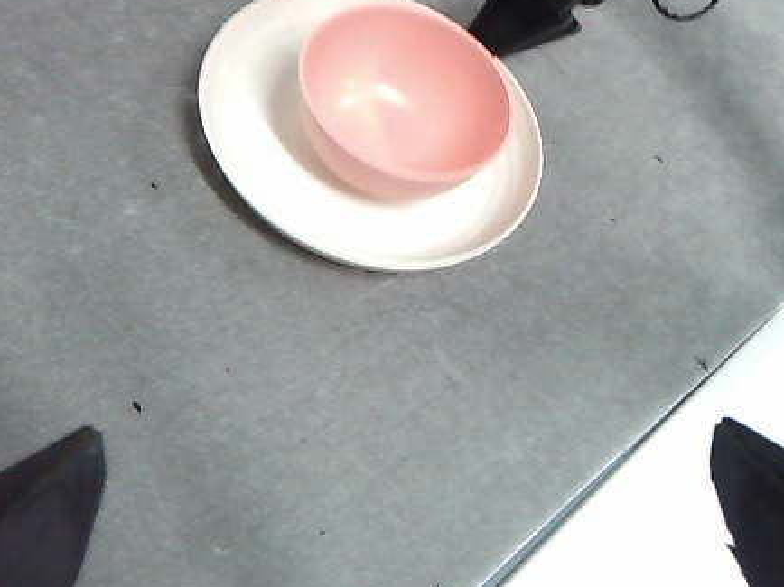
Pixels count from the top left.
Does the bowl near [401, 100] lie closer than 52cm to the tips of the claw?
Yes
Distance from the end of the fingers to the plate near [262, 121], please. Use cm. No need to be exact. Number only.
37
